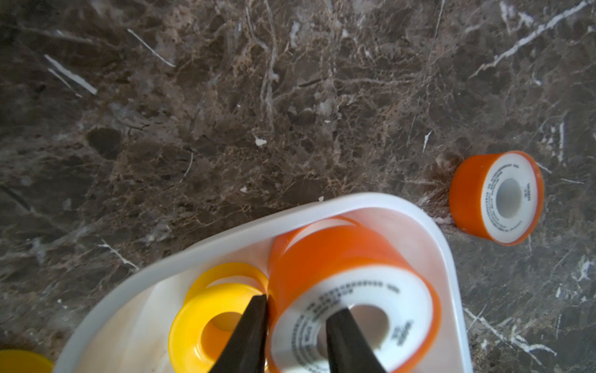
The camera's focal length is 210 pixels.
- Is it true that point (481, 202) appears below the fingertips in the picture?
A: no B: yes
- A
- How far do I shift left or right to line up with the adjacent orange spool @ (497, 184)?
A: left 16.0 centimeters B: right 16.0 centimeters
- B
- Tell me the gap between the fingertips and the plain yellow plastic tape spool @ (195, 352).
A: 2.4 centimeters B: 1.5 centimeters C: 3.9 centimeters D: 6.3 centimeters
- D
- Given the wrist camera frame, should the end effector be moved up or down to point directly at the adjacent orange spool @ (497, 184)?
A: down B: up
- B
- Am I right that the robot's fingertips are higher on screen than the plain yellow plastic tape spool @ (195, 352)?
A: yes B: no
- A
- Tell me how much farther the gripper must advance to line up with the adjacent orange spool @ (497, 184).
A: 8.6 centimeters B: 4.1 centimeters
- A
